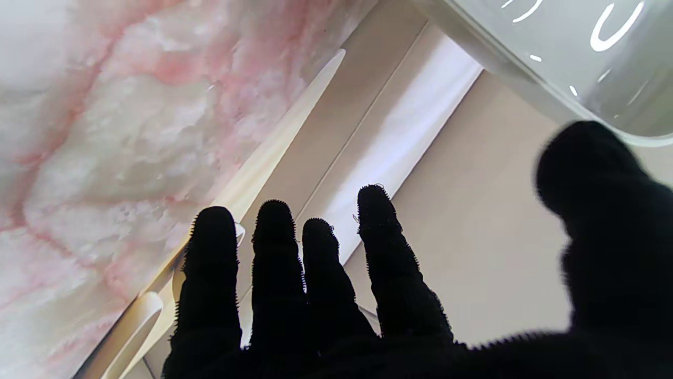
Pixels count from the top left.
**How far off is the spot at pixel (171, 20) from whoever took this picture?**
It's roughly 18.9cm from the lens.

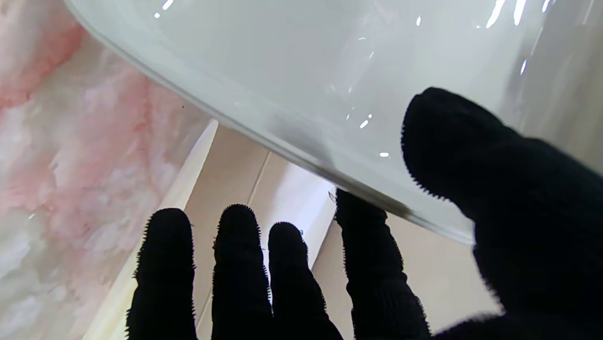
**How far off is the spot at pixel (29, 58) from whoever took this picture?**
It's roughly 17.3cm from the lens.

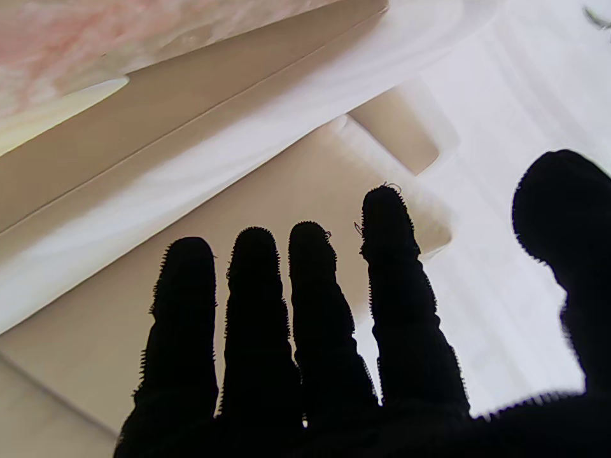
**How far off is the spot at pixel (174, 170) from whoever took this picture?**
It's roughly 36.6cm from the lens.

